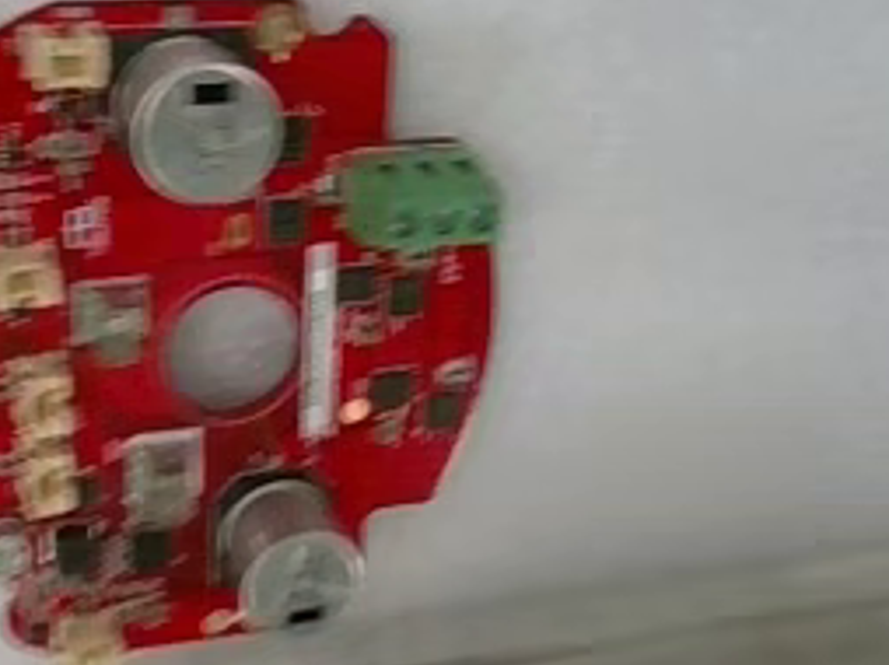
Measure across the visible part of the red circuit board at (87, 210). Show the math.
Physical span ≈ 7.0 cm
Opposite edges: (1, 25), (223, 501)
Apparent span = sqrt((223 - 1)^2 + (501 - 25)^2) = 525 px
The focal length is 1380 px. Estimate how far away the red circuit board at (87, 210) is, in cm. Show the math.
Distance from the camera = focal length * physical span / apparent span = 1380 * 7.0 / 525 = 18.4 cm
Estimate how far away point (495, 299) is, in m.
0.189
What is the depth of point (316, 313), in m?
0.183
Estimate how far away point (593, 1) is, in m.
0.176
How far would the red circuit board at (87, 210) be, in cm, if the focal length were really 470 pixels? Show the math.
Distance from the camera = focal length * physical span / apparent span = 470 * 7.0 / 525 = 6.3 cm
